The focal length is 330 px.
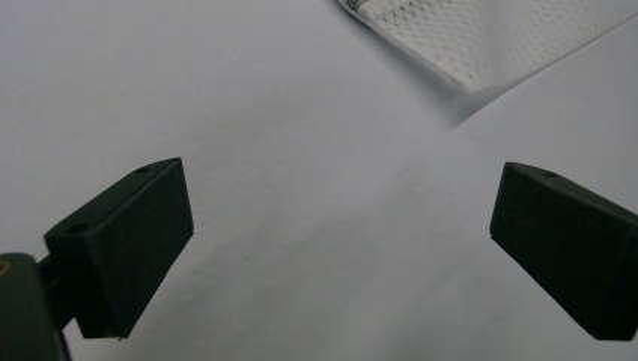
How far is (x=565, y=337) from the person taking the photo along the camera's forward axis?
0.121 meters

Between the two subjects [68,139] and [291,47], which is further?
[291,47]

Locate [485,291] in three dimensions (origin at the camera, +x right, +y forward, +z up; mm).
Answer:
(64, 126, -43)

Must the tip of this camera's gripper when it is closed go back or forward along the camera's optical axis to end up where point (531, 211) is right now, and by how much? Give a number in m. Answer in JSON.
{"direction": "back", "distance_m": 0.032}

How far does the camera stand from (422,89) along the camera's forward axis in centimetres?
17.0

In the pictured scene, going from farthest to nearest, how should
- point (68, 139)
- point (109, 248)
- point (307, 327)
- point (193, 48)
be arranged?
point (193, 48) > point (68, 139) > point (307, 327) > point (109, 248)

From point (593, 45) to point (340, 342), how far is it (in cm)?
22.7

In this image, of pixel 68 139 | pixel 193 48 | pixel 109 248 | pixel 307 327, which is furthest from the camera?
pixel 193 48

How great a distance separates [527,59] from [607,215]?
156 mm

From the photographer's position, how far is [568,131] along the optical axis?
0.544ft

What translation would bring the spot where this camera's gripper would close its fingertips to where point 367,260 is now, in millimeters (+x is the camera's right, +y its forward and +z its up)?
(9, 16, -29)

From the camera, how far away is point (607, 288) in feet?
0.208

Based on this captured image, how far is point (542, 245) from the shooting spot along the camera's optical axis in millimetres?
77

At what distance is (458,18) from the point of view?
7.65 inches

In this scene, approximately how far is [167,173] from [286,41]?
12.3 cm

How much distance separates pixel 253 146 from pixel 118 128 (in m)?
0.061

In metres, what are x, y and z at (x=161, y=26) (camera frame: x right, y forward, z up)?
(-0.086, 0.176, 0.084)

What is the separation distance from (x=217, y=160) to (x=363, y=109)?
7.3cm

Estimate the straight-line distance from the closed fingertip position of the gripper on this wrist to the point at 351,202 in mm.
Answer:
28

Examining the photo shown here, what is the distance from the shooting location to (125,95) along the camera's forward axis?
6.05 inches

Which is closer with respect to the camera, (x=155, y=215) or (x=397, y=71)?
(x=155, y=215)

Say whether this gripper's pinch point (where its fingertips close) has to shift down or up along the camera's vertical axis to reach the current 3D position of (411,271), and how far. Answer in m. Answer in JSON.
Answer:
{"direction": "down", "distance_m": 0.033}

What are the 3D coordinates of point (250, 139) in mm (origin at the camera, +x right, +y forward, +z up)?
(-31, 148, 19)

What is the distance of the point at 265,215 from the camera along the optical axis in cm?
13.2

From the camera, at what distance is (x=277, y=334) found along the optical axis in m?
0.113

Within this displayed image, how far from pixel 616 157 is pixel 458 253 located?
104mm

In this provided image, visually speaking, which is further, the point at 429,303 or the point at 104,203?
the point at 429,303
